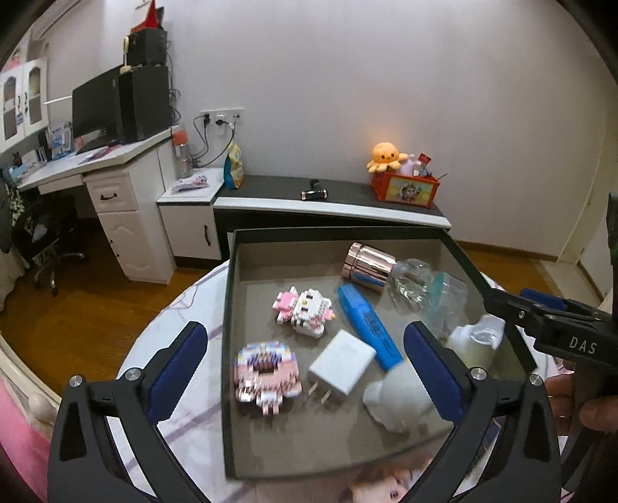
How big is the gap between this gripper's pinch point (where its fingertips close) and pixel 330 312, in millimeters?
96

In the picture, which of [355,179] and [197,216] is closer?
[197,216]

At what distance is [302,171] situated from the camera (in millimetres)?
1285

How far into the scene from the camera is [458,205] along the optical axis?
1.371 metres

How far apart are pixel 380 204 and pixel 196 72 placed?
1212mm

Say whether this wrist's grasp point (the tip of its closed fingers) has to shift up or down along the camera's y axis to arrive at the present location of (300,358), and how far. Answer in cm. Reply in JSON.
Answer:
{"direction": "down", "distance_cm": 6.0}

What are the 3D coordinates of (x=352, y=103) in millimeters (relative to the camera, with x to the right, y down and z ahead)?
(252, -774, 1031)

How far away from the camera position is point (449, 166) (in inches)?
47.37

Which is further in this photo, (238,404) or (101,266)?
(101,266)

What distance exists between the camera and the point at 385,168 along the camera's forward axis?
105.8 centimetres

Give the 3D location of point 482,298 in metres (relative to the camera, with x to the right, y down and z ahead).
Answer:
(0.212, 0.051, 0.220)

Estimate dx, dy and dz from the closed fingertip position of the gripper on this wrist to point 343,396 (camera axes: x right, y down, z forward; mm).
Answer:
(32, 78, 33)

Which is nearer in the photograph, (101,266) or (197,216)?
(197,216)

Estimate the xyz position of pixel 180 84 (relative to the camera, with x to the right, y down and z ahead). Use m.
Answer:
(-0.665, -0.927, 0.922)

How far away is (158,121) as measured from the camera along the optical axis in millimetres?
898

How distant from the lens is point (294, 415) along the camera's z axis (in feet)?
0.529

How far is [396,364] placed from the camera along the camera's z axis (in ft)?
0.619

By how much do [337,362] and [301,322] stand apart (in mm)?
50

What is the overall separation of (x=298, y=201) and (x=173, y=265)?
792 millimetres

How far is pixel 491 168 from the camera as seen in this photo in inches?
45.73

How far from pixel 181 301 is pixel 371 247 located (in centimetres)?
22.5

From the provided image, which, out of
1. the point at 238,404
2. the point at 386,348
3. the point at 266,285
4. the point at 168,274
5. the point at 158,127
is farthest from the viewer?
the point at 168,274

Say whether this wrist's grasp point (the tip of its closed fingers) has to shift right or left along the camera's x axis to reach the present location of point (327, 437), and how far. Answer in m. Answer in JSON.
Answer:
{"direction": "right", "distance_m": 0.020}

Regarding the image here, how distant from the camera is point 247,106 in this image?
41.12 inches

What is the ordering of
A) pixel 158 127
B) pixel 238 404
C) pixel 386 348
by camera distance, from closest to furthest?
pixel 238 404 < pixel 386 348 < pixel 158 127

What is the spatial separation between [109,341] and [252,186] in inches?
42.99

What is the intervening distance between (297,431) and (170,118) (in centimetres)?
140.5
